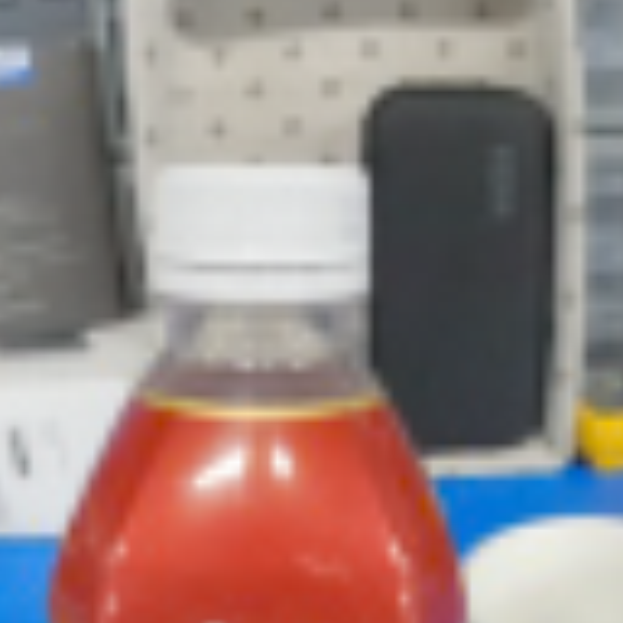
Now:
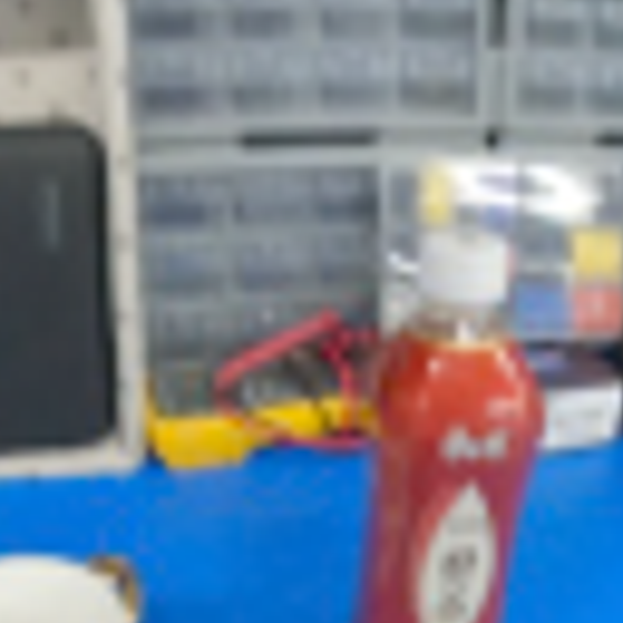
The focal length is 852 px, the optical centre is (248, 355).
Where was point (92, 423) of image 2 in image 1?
[519, 420]
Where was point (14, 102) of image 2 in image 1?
[435, 72]
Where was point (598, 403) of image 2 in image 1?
out of view
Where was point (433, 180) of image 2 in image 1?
out of view
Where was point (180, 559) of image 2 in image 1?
out of view
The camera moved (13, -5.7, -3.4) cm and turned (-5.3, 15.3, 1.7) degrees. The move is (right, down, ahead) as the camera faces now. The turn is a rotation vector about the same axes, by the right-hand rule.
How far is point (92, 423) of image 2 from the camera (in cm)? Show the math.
Match in image 1: (519, 420)
Lens distortion: too large to triangulate
Estimated depth ≈ 55.5 cm
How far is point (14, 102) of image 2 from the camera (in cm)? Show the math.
Match in image 1: (435, 72)
Lens distortion: too large to triangulate
Estimated depth ≈ 53.3 cm
